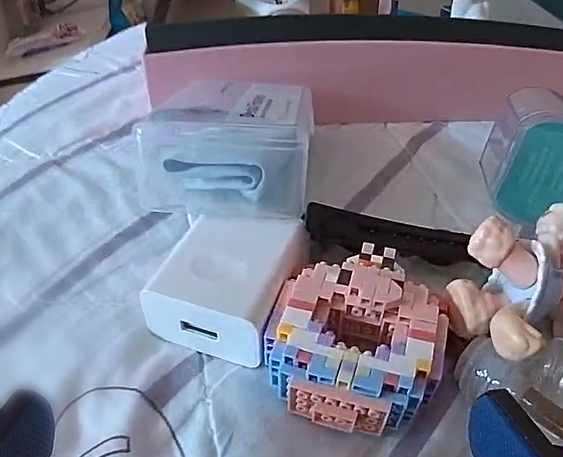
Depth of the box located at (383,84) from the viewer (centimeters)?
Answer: about 24.2 cm
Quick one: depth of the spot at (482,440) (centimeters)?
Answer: about 9.8 cm
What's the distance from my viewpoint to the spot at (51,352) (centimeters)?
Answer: about 14.7 cm
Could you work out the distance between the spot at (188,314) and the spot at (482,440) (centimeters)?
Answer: about 8.8 cm
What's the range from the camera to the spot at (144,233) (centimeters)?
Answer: about 19.0 cm
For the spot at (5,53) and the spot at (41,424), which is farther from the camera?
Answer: the spot at (5,53)
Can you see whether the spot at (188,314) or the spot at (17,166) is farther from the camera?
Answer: the spot at (17,166)
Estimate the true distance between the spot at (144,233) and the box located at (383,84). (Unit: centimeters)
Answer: about 13.9 cm
